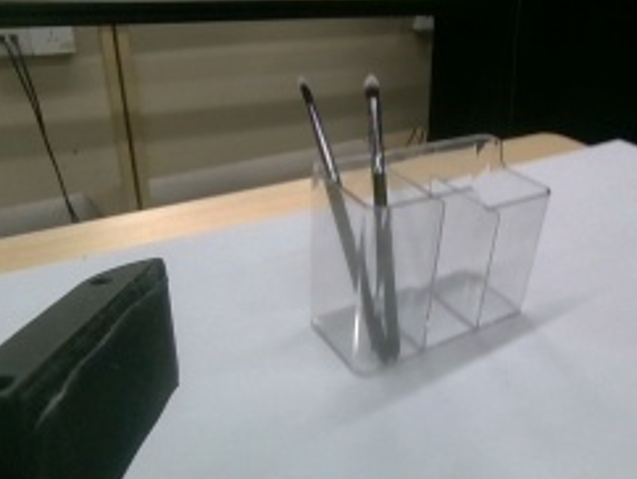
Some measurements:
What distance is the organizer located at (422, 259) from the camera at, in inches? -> Its depth is about 11.4 inches.
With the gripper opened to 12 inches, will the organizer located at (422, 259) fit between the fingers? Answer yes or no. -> Yes
